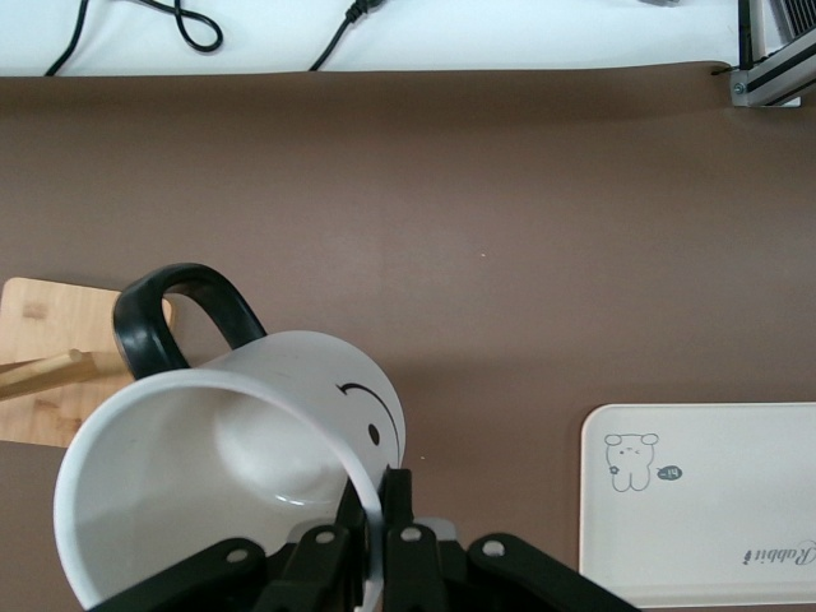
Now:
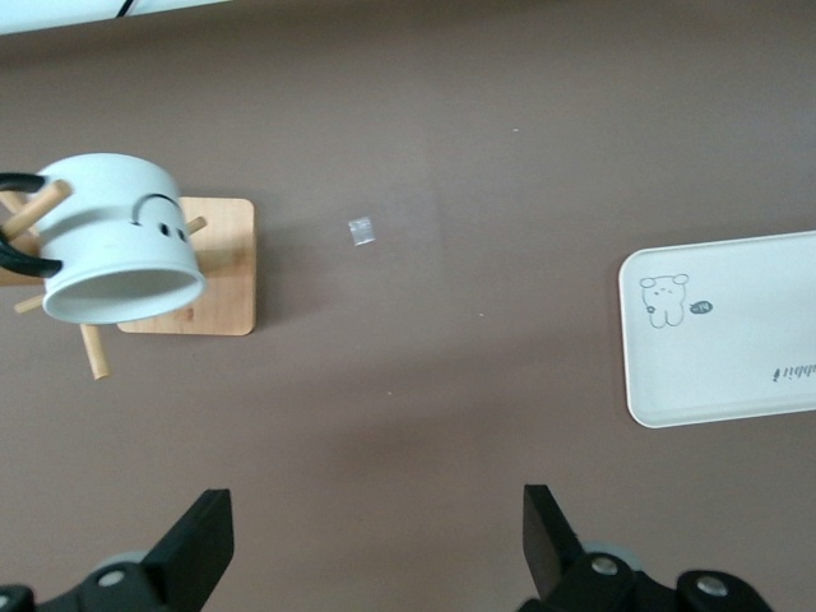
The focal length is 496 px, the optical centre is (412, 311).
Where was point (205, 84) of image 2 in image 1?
[137, 162]
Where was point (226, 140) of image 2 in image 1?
[152, 228]
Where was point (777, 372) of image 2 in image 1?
[748, 554]
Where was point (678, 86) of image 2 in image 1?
[664, 228]
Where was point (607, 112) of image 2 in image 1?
[586, 248]
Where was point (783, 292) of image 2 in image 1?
[759, 465]
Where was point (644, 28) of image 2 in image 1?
[633, 163]
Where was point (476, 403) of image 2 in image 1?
hidden
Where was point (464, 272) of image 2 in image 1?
[408, 407]
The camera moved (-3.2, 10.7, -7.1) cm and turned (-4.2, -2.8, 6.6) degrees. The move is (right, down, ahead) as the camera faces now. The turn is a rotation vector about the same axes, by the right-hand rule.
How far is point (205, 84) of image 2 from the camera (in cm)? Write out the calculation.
Match in image 1: (137, 162)
Lens distortion: small
Without the rotation = (137, 162) rotated by (4.2, 2.8, -6.6) degrees = (145, 158)
Parallax in y = 158 - 84 = 74 px
Pixels from centre = 158 - 311 = -153 px
Depth = (focal length × move down - pixels from centre × move ahead) / parallax = (496 × 10.7 - (-153) × (-7.1)) / 74 = (5307.2 - 1086.3) / 74 = 4220.9 / 74 = 57.0 cm
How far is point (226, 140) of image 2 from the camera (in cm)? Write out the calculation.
Match in image 1: (152, 228)
Lens distortion: small
Without the rotation = (152, 228) rotated by (4.2, 2.8, -6.6) degrees = (169, 222)
Parallax in y = 222 - 140 = 82 px
Pixels from centre = 222 - 311 = -89 px
Depth = (focal length × move down - pixels from centre × move ahead) / parallax = (496 × 10.7 - (-89) × (-7.1)) / 82 = (5307.2 - 631.9) / 82 = 4675.3 / 82 = 57.0 cm
